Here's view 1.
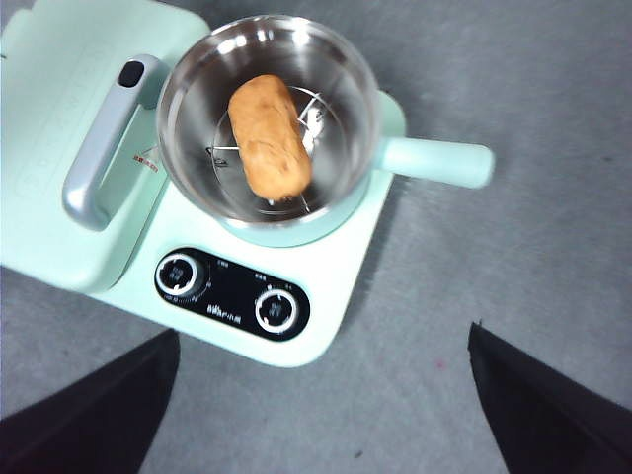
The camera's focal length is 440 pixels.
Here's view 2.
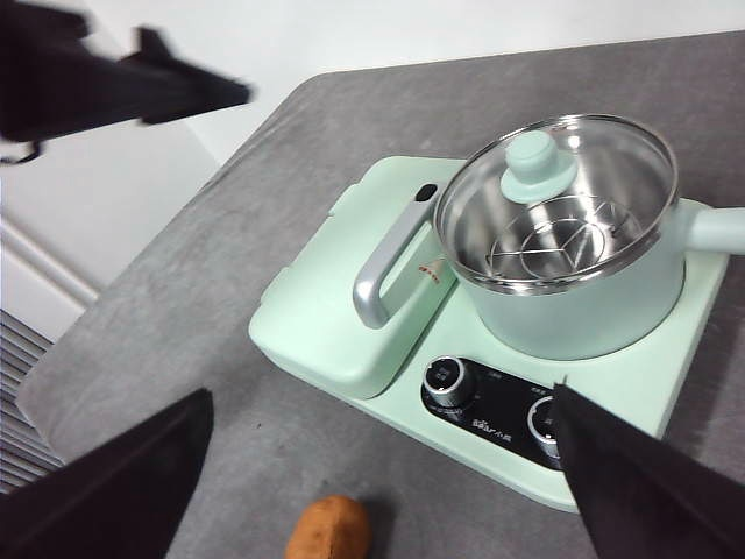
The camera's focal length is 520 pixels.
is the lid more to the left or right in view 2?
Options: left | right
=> right
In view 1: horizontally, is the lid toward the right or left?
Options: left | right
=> left
